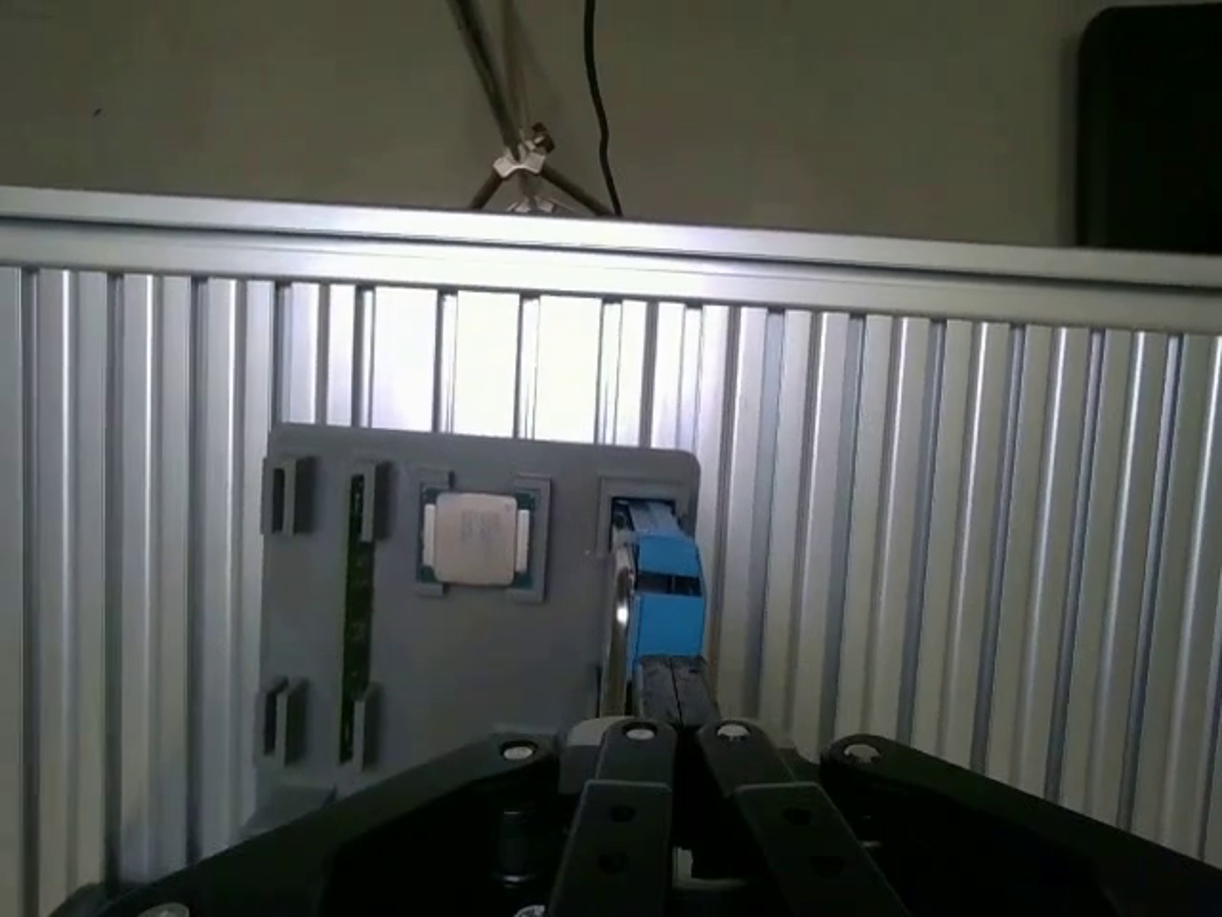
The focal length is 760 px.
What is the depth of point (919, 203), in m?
1.151
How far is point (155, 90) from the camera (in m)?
1.133
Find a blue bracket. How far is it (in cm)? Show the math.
Pixel: (669, 602)
Edge pixels: (637, 588), (704, 584)
Size in the image = sqrt((704 - 637)^2 + (588 - 584)^2) = 67 px
True size ≈ 1.9 cm
Depth = focal length * true size / size in the image = 760 * 1.9 / 67 = 21.6 cm
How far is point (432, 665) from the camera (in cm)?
36.7
